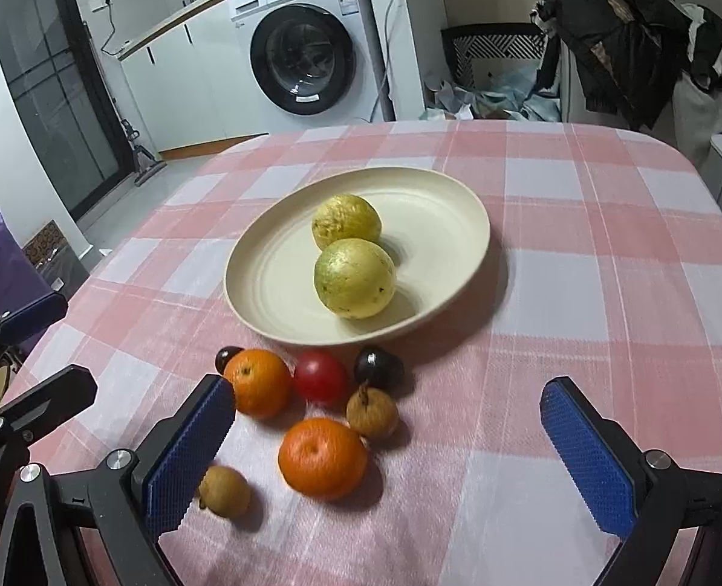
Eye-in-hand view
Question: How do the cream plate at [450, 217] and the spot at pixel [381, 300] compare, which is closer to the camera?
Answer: the spot at pixel [381, 300]

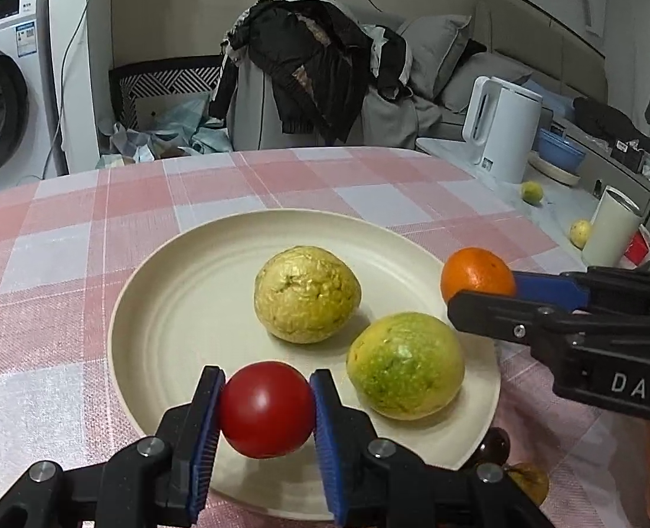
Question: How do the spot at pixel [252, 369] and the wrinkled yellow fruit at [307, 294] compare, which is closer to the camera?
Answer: the spot at pixel [252, 369]

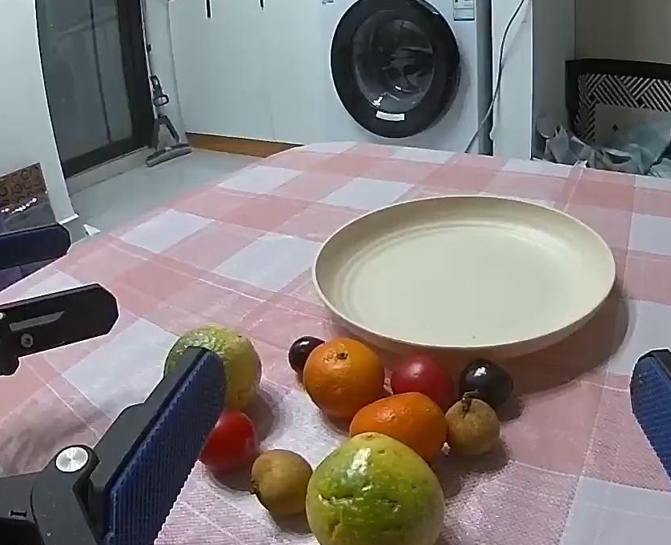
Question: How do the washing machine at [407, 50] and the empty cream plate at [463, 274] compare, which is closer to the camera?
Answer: the empty cream plate

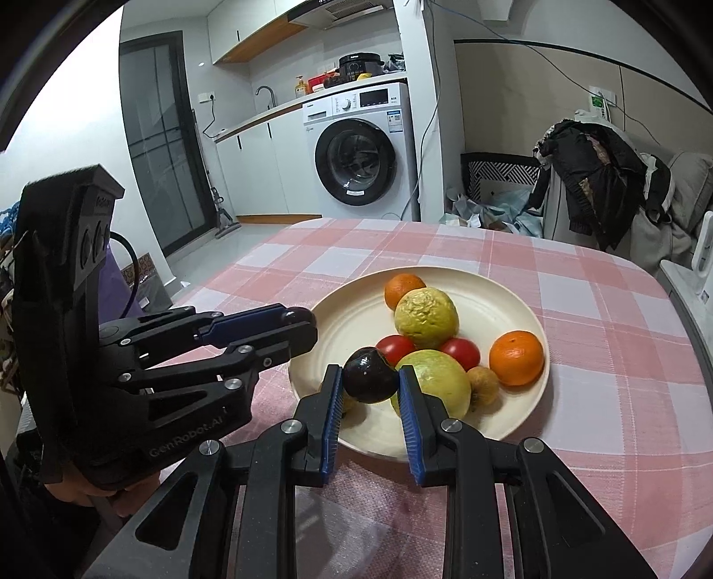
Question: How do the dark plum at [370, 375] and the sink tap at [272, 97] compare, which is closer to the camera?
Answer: the dark plum

